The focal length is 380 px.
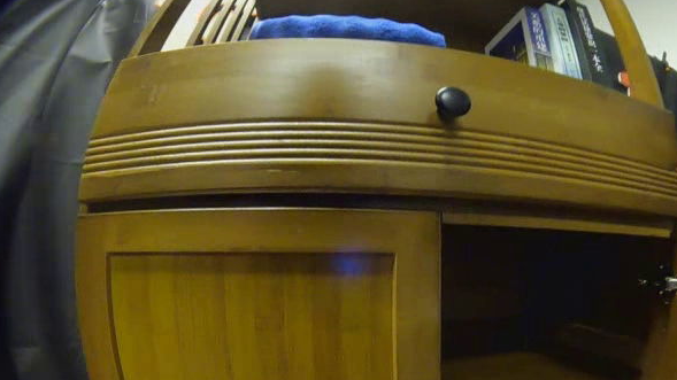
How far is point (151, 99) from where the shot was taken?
0.250m

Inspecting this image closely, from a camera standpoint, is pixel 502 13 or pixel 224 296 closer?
pixel 224 296

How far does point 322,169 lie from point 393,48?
12.4 cm

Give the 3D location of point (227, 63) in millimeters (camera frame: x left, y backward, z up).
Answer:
(89, -258, 112)

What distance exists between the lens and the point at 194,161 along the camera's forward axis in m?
0.233

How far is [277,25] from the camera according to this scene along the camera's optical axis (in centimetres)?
30.9

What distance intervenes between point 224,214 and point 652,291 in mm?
399

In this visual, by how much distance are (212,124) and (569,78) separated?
28.6 centimetres

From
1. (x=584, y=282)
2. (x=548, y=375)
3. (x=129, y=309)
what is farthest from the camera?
(x=584, y=282)

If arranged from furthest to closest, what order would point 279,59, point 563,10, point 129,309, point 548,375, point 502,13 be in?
point 502,13, point 563,10, point 548,375, point 279,59, point 129,309

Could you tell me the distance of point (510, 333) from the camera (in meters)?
0.505

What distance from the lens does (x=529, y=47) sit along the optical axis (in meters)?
0.445

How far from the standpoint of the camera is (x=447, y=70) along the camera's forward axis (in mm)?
259

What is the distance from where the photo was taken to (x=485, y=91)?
10.02 inches

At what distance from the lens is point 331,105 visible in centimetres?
24.7

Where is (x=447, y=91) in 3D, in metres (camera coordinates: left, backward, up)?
(-0.070, -0.239, 0.080)

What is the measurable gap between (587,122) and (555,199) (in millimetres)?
93

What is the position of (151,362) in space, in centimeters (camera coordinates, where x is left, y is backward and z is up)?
(14.0, -20.7, -11.9)

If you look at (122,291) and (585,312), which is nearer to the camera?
(122,291)

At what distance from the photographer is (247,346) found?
21.4 cm

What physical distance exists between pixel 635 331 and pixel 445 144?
1.035ft
